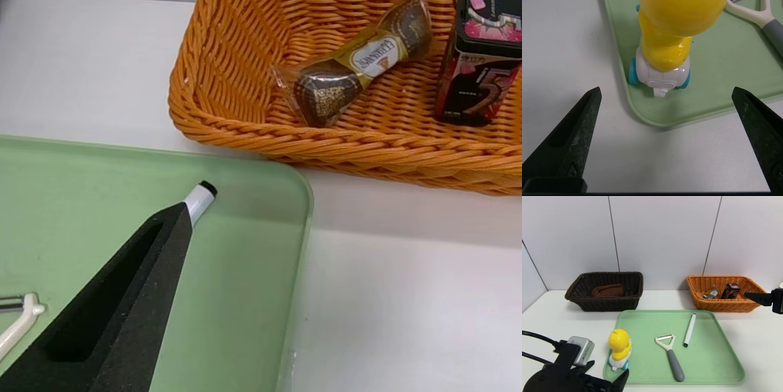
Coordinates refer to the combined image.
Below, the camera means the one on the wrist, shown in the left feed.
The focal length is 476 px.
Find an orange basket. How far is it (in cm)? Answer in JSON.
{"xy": [440, 154], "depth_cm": 25.0}
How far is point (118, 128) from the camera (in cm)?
37.7
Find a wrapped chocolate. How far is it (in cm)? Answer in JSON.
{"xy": [350, 67], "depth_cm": 32.5}
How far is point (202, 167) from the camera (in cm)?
35.3
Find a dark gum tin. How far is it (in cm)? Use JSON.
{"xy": [482, 55], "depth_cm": 27.8}
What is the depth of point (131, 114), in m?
0.381
